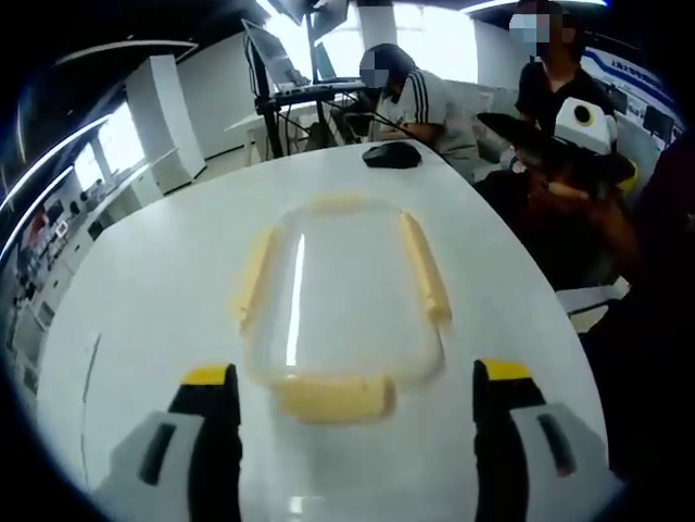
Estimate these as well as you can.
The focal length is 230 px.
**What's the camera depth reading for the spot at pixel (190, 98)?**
The spot at pixel (190, 98) appears at a camera distance of 105.0 inches.

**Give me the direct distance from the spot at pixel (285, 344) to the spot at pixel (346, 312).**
distance from the spot at pixel (285, 344) to the spot at pixel (346, 312) is roughly 2.1 inches

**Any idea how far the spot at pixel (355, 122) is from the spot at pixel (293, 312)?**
The segment joining the spot at pixel (355, 122) and the spot at pixel (293, 312) has a length of 73.5 inches.

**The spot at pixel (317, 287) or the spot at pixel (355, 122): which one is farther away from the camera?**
Comparing the spot at pixel (355, 122) and the spot at pixel (317, 287), the more distant object is the spot at pixel (355, 122).

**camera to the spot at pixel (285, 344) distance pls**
Looking through the camera, the spot at pixel (285, 344) is about 6.1 inches away.

